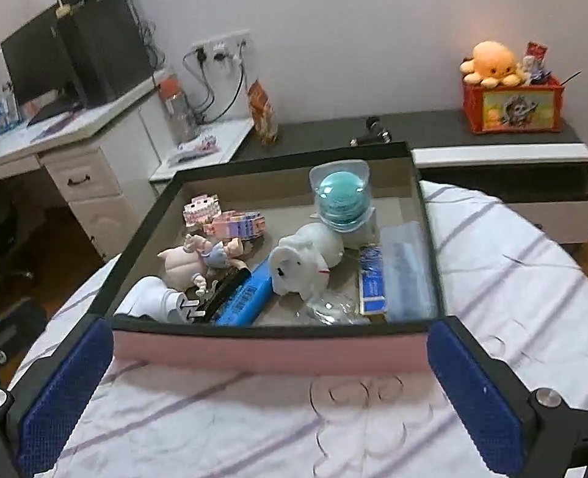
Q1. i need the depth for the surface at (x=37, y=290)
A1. I'd say 159.8cm.

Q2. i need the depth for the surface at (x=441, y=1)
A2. I'd say 98.4cm.

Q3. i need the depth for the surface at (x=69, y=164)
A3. I'd say 106.5cm.

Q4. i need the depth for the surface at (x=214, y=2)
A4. I'd say 113.3cm.

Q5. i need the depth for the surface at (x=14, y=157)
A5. I'd say 110.2cm.

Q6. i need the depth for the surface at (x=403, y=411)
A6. I'd say 22.5cm.

